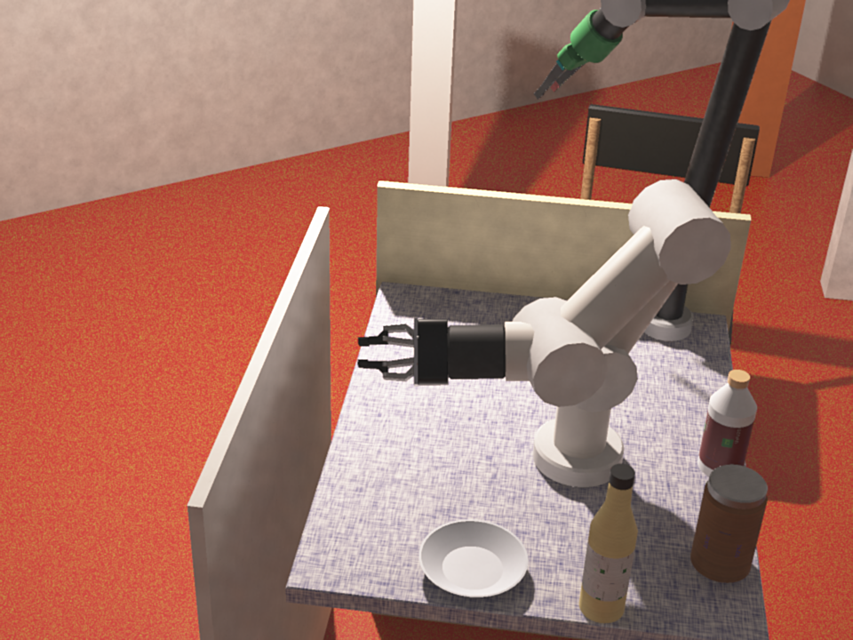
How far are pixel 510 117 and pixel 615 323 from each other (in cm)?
355.5

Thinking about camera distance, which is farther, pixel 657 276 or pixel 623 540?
pixel 657 276

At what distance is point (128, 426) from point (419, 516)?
1.738m

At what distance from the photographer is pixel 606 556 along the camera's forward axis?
5.049ft

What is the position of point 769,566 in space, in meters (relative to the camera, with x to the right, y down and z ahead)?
(0.818, 0.589, 2.944)

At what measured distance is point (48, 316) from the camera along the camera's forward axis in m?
3.740

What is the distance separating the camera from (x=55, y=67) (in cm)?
405.7

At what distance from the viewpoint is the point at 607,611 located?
1.590 metres

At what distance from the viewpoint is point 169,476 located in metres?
3.144

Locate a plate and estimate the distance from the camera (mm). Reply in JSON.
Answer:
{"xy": [473, 558], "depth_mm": 1687}

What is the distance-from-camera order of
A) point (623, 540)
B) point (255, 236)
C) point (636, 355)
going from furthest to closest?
point (255, 236)
point (636, 355)
point (623, 540)

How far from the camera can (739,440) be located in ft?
5.937

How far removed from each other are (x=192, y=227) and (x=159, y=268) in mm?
290

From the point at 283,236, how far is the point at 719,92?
248.0cm

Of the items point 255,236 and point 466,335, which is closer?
point 466,335

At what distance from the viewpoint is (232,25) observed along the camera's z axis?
431.8 centimetres

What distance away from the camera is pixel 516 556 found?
1675 mm

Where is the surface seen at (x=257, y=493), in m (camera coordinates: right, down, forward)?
(-0.258, 0.265, 1.880)
